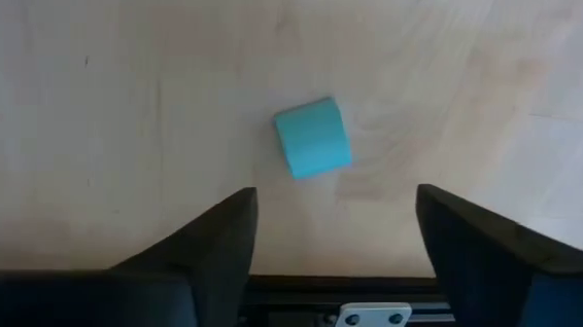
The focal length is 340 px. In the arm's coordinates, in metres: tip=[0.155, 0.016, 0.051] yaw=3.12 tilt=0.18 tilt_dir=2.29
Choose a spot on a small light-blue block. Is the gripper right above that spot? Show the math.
Small light-blue block: at (313, 137)
Where the gripper would land: (312, 133)
Gap right in the image: about 0.001 m
Gap up in the image: about -0.002 m
Image right, in the arm's axes = (cos(yaw), sin(yaw)) = (cos(3.12), sin(3.12)) = (-1.000, 0.022)
Image up, in the arm's axes = (-sin(yaw), cos(yaw)) = (-0.022, -1.000)
Move = gap right * image right + gap up * image up = 0.001 * (-1.000, 0.022) + (-0.002) * (-0.022, -1.000) = (-0.001, 0.002) m
New position = tip + move = (0.155, 0.016) + (-0.001, 0.002) = (0.154, 0.018) m
Distance to move = sqrt((-0.001)^2 + 0.002^2) = 0.002 m
Lined up (within 0.02 m)? 0.002 < 0.02, so yes
